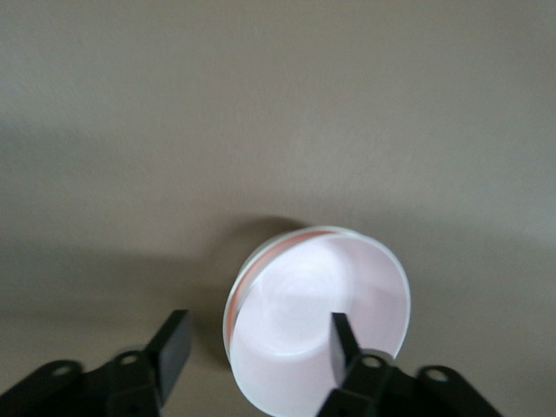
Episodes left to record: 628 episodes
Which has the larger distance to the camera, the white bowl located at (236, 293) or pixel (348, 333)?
the white bowl located at (236, 293)
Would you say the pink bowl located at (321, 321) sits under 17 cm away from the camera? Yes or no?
no
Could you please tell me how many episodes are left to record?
628 episodes
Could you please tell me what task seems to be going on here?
The robot seems to be stacking or handling nested round containers.
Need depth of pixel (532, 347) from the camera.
29.9 cm
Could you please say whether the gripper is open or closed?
The gripper is open, with its two fingers apart.
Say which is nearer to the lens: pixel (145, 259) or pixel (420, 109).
pixel (145, 259)
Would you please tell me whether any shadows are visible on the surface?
Yes, there are.
